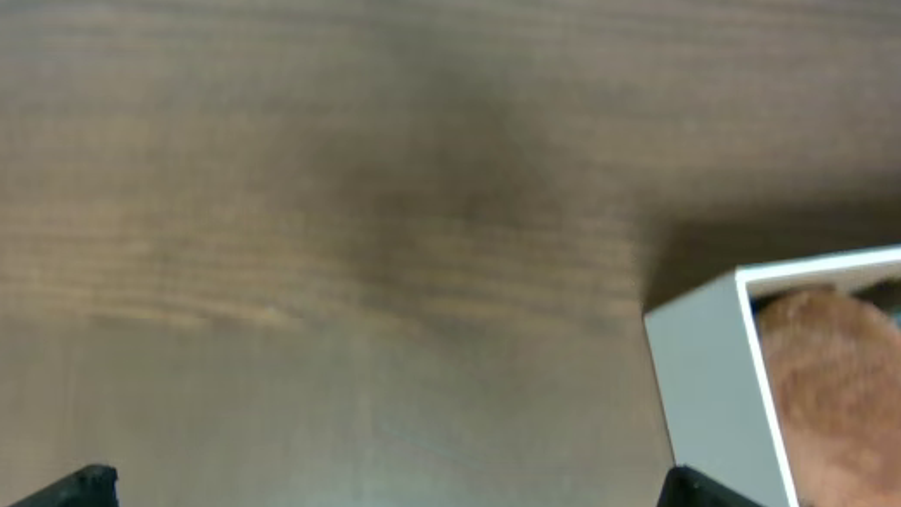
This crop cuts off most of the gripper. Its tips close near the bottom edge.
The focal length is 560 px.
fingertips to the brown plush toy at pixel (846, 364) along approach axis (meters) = 0.125
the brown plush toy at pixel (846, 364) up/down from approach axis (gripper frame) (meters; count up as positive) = -0.054
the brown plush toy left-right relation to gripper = right
